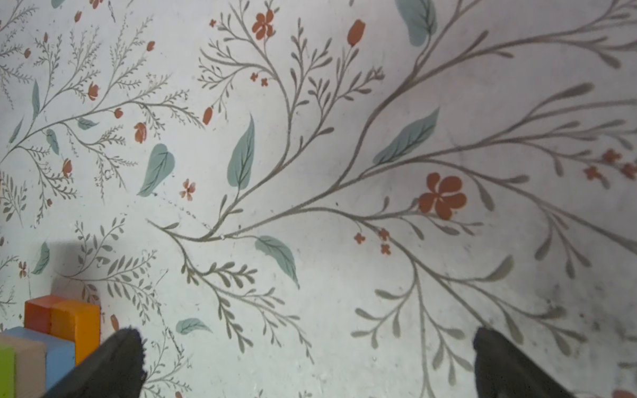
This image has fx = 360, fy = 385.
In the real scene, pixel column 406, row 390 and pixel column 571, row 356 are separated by 5.4 cm, point to point.
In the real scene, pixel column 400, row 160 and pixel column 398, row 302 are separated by 4.9 cm, point to point.
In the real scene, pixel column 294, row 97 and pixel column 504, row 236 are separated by 9.4 cm, point to point.
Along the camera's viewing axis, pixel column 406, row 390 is 13.9 cm out.
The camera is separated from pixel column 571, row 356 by 11.5 cm.
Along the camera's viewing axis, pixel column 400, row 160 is 13.3 cm out.
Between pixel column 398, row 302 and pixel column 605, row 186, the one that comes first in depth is pixel column 605, row 186.
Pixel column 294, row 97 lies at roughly 15.3 cm from the camera.
